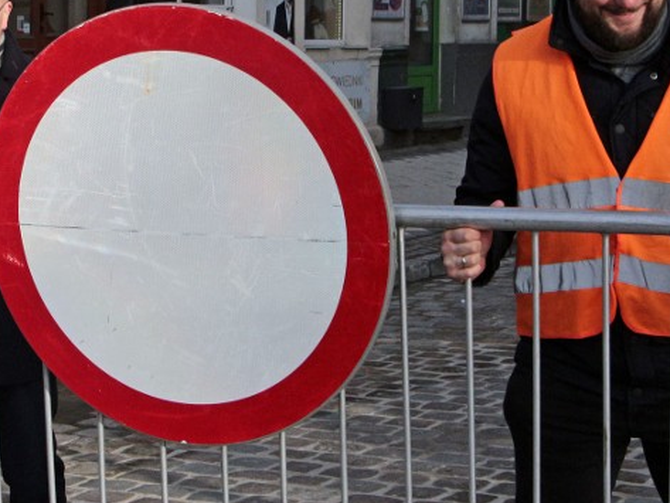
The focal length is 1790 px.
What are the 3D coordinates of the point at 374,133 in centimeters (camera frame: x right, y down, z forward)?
(45, -132, 2025)

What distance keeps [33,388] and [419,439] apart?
3.00m

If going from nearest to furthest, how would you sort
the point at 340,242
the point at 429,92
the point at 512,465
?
1. the point at 340,242
2. the point at 512,465
3. the point at 429,92

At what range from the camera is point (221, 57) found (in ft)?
11.5

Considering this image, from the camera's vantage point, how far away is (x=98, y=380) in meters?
3.77

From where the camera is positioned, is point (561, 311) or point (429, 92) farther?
point (429, 92)

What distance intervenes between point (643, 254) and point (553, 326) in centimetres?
25

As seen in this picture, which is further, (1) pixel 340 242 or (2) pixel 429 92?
(2) pixel 429 92

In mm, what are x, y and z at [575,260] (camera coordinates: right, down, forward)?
(479, 17, 3598)

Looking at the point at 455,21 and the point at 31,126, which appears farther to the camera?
the point at 455,21

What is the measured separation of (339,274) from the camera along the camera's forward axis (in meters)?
3.49

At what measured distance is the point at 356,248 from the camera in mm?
3464

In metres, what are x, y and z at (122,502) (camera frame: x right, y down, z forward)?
(-0.76, 0.90, 6.38)

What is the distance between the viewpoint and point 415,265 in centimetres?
1186

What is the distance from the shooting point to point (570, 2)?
3711 millimetres

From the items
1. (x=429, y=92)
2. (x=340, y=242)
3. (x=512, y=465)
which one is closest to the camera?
(x=340, y=242)

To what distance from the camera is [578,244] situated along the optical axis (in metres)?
3.59

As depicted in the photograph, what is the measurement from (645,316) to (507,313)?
699 centimetres

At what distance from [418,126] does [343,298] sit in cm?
1709

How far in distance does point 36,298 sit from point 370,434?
150 inches

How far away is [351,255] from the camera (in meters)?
3.47

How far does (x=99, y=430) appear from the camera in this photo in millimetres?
3944

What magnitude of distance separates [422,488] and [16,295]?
3.10m
